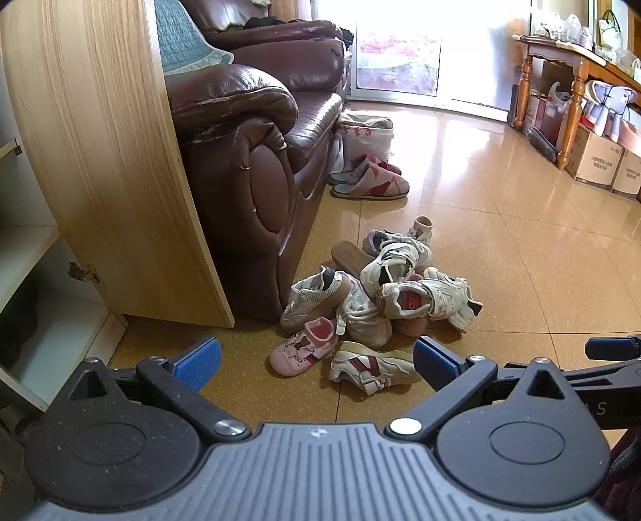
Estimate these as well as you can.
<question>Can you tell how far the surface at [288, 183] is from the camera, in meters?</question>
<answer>0.457 m.</answer>
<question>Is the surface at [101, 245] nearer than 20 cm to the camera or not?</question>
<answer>No.</answer>
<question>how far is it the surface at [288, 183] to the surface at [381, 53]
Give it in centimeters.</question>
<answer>195.3 cm.</answer>
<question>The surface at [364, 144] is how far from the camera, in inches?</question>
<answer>37.9 in.</answer>
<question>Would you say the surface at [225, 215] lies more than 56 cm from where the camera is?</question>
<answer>No.</answer>
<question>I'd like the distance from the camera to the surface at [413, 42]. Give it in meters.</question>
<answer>1.604 m.</answer>
